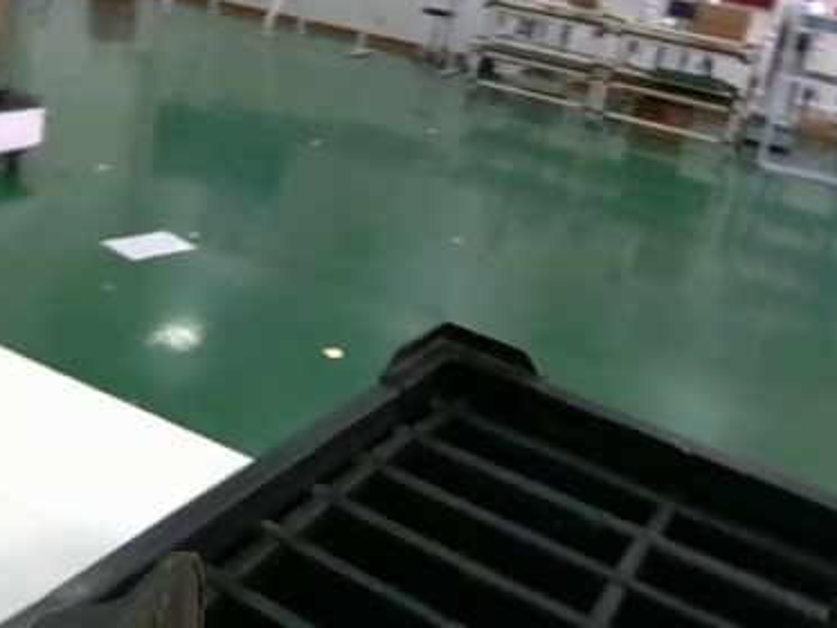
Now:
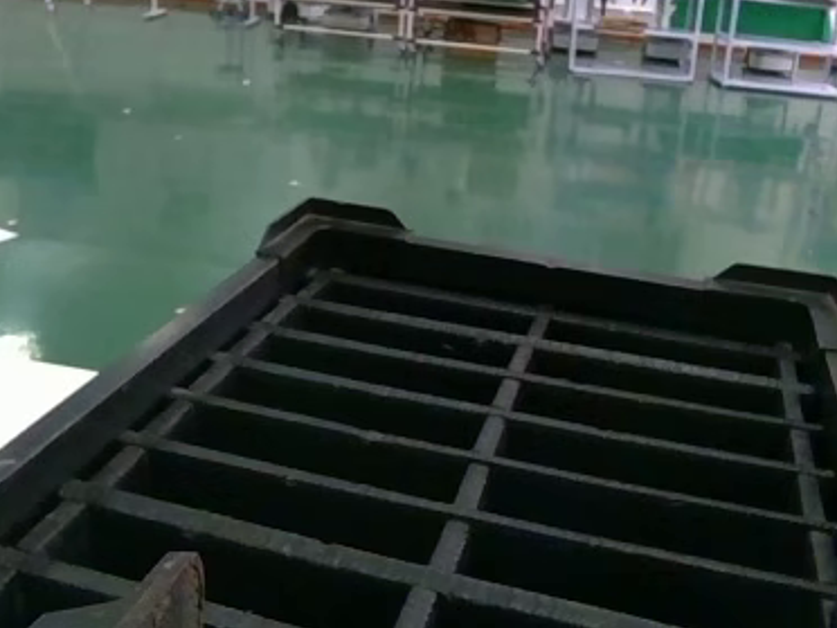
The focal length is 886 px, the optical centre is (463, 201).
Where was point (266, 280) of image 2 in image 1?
[384, 409]
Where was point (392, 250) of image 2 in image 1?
[520, 397]
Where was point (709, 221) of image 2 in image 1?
out of view
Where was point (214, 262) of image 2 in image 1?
[369, 306]
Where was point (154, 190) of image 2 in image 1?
[326, 224]
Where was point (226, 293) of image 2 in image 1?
[338, 422]
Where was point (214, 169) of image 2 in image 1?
[386, 213]
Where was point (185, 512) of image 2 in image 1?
out of view
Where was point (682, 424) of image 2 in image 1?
out of view
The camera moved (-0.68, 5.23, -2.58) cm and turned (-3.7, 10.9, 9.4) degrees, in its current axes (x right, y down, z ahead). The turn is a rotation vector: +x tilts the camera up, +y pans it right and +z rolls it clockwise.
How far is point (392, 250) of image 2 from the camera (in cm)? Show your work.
Same point in image 1: (520, 397)
Lens distortion: small
Without the rotation = (520, 397) rotated by (3.7, -10.9, -9.4) degrees = (378, 340)
Disparity in y = 340 - 250 = 90 px
Pixels from centre = 340 - 201 = 139 px
Depth = (focal length * move down - pixels from centre * move ahead) / disparity = (886 * 5.23 - 139 * (-2.58)) / 90 = (4633.78 - (-358.62)) / 90 = 4992.4 / 90 = 55.5 cm
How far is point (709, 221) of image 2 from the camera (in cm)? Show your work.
Same point in image 1: out of view, so can't triangulate
Depth: about 340.9 cm
